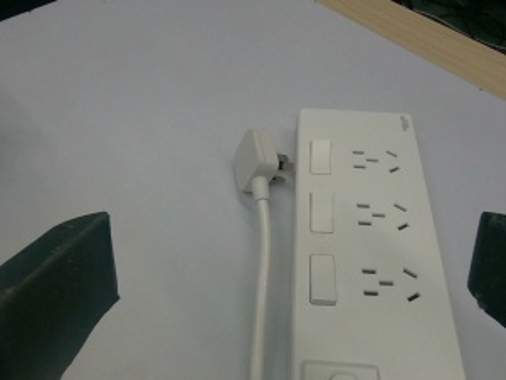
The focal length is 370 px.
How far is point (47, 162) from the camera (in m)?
0.284
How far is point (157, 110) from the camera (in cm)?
31.5
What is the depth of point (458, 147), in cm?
28.9
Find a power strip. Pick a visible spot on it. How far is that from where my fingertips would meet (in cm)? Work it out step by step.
Where the fingertips would meet: at (285, 222), depth ≈ 11.2 cm
Power strip: at (374, 353), depth ≈ 18.2 cm
Ahead = object depth − fingertip depth = 18.2 − 11.2 = 7.0 cm
Right of the fingertips ≈ 5.0 cm
Down from the fingertips ≈ 7.0 cm
Total distance = √(ahead² + right² + down²) = √(7.0² + 5.0² + 7.0²) = 11.1 cm
